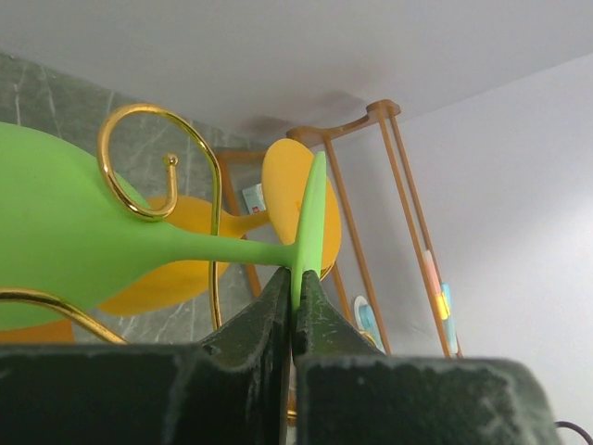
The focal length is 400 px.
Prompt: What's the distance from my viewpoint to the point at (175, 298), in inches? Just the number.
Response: 10.8

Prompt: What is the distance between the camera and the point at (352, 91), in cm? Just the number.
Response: 71.1

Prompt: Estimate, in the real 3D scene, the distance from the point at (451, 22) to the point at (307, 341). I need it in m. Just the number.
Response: 0.610

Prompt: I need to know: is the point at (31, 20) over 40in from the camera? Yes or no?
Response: No

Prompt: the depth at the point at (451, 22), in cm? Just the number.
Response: 55.8

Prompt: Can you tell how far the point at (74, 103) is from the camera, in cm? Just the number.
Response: 51.3

